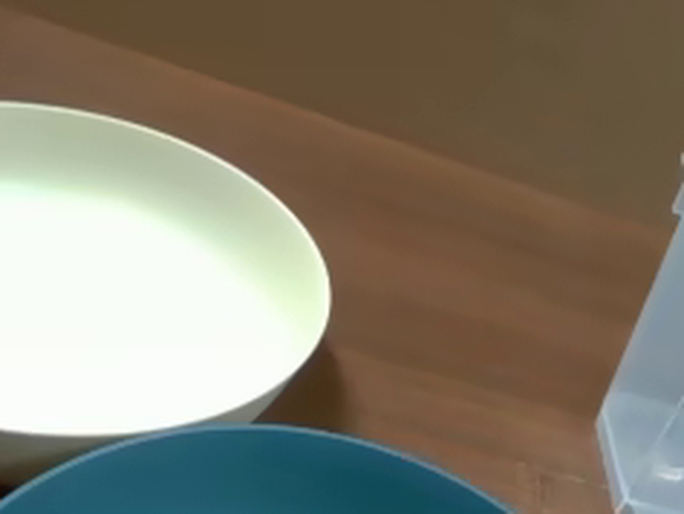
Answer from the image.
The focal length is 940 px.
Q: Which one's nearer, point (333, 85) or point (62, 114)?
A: Point (62, 114) sits closer.
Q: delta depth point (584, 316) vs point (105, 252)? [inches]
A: Point (584, 316) is farther by 3.1 inches.
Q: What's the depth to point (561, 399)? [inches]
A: Its depth is about 17.1 inches.
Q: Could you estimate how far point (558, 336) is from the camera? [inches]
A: Estimated at 18.9 inches.
